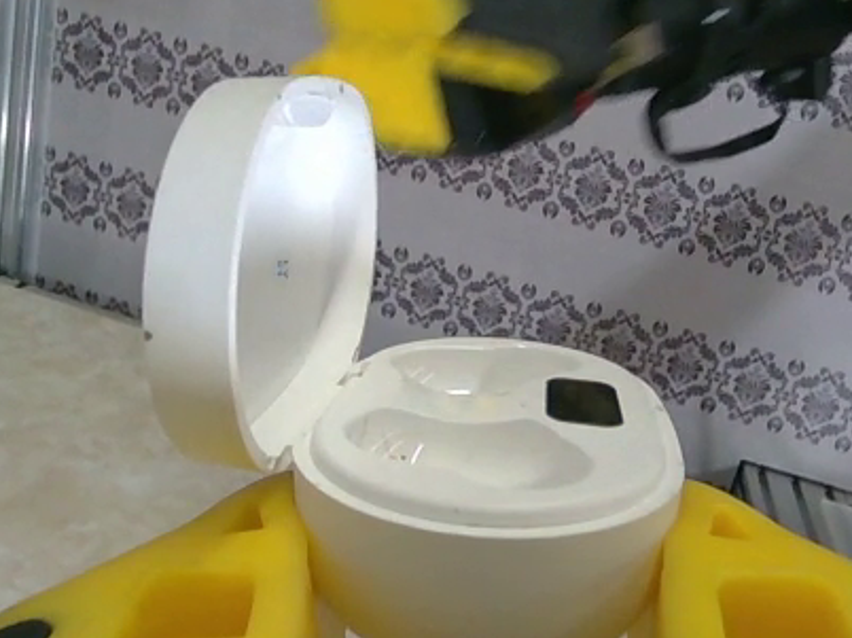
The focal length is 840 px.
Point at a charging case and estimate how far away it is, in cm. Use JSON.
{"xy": [488, 482], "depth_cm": 7.4}
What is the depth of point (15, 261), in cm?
82.1
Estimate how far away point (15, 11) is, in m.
0.743
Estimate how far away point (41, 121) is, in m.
0.790
